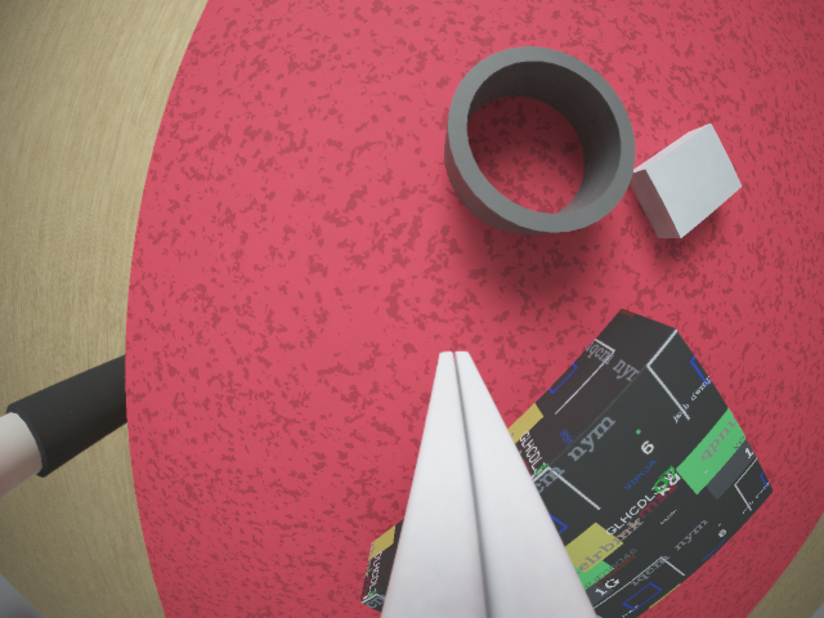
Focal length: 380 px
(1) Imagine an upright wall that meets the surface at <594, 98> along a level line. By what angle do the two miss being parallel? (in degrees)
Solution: 1
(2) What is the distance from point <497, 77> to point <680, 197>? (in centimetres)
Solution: 12
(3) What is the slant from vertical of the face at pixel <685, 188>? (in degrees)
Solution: 90
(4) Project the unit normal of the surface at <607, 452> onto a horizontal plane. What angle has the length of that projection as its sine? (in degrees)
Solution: 0
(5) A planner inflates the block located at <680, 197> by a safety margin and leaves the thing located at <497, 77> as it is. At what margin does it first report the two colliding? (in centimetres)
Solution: 2
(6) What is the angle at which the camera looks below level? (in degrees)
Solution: 80
